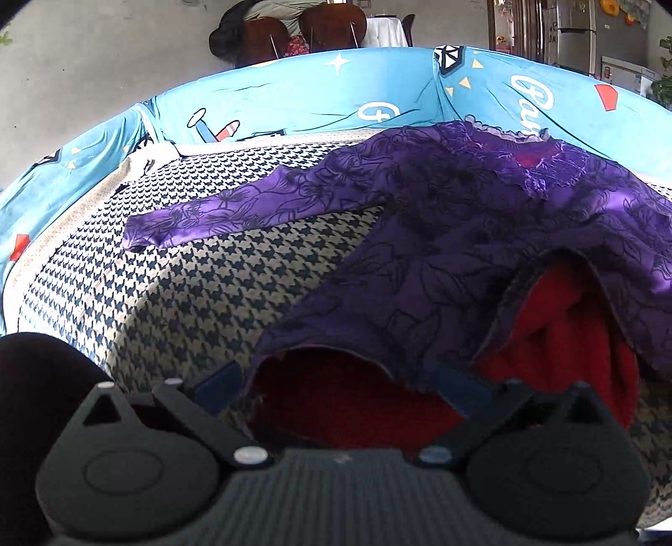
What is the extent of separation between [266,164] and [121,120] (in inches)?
17.33

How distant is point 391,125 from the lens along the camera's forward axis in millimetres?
505

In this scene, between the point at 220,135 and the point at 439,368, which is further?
the point at 220,135

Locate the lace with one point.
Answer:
(542,177)

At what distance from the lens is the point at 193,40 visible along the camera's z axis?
1.11 meters

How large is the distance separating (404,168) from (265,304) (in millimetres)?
222

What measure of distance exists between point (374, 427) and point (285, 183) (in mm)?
338

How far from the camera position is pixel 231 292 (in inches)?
10.88

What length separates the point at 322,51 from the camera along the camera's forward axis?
1.32m

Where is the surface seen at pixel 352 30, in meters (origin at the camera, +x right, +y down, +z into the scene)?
(0.050, -1.351, 1.215)

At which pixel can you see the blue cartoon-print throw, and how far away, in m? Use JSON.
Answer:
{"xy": [294, 93], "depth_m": 0.521}

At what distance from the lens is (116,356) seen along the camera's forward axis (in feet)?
0.78

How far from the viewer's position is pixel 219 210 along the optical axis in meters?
0.38

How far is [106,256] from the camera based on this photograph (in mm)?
347

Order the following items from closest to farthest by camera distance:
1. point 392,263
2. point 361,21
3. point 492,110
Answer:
point 392,263 < point 492,110 < point 361,21

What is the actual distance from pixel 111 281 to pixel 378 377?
1.087 feet

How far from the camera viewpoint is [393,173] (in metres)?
0.32

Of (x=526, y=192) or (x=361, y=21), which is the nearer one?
(x=526, y=192)

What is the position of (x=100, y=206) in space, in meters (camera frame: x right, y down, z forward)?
(-0.485, -0.167, 0.472)
